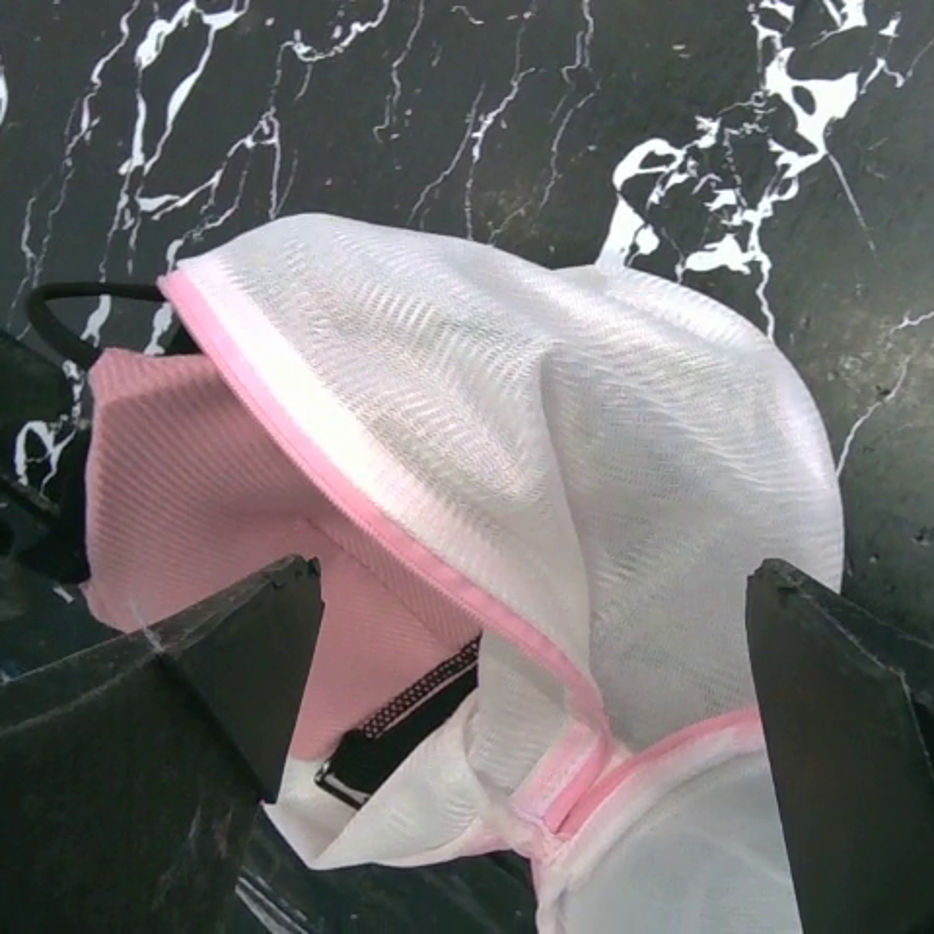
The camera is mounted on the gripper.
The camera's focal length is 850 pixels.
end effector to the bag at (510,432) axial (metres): 0.03
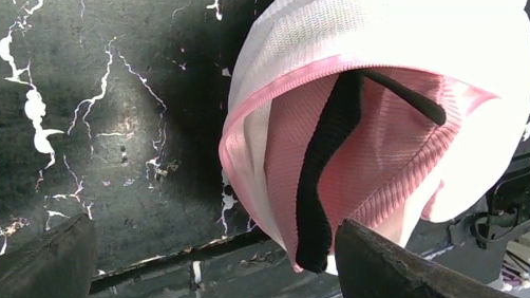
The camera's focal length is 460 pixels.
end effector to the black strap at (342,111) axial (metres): 0.04
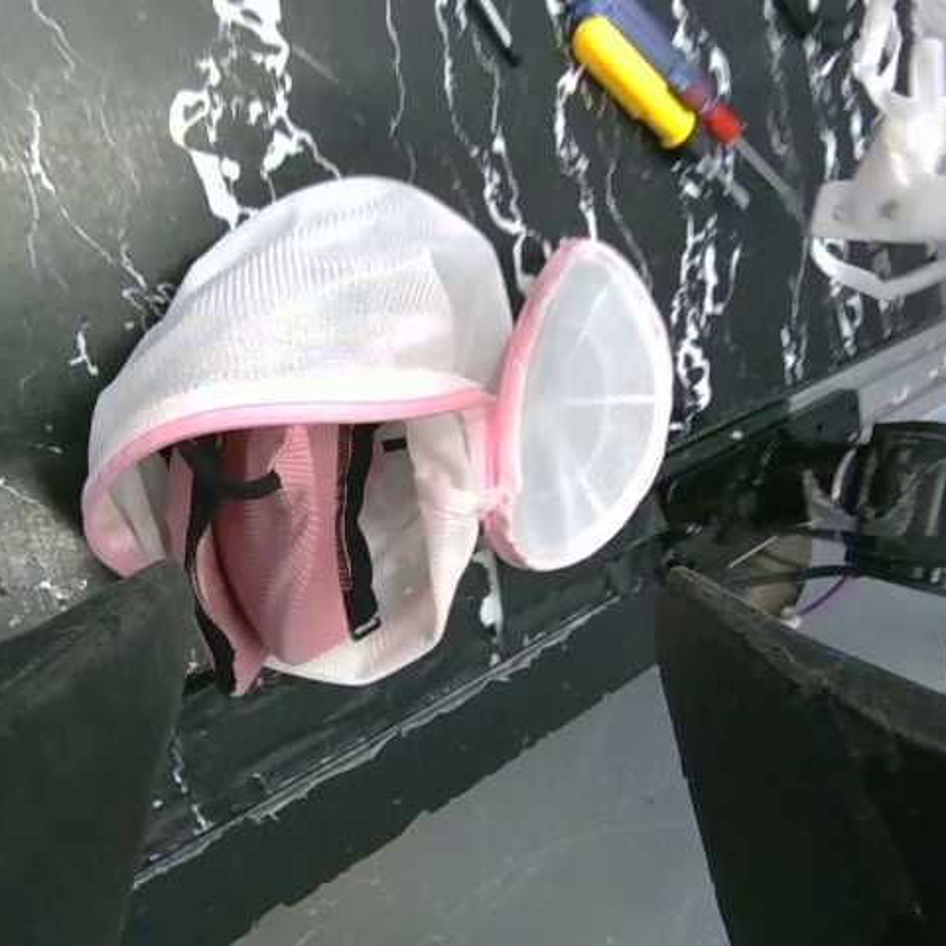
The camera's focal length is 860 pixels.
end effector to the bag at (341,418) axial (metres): 0.09
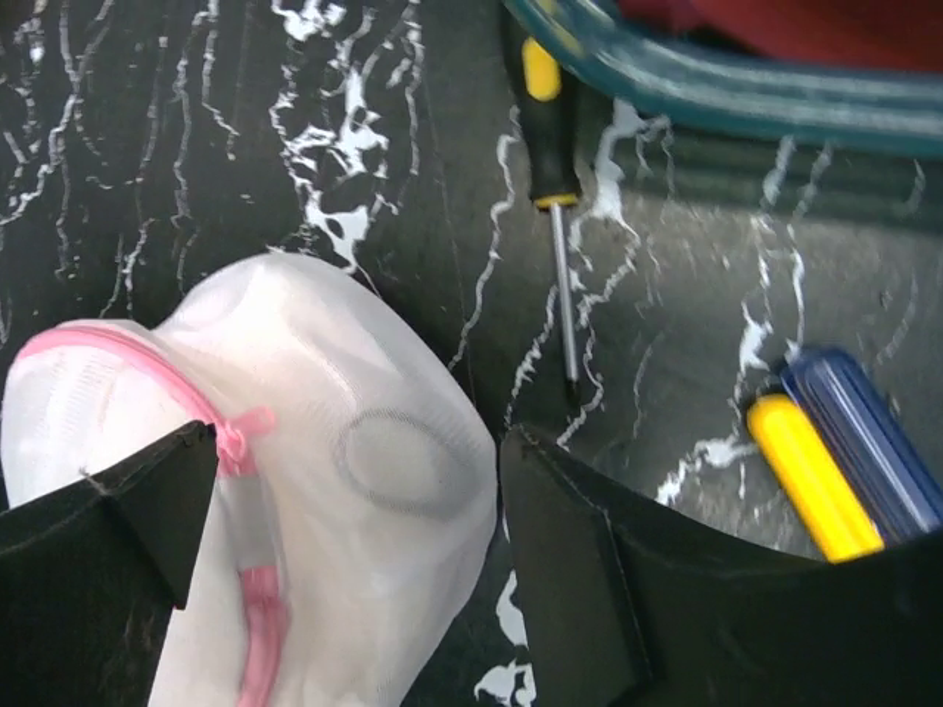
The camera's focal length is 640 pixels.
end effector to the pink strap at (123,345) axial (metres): 0.05
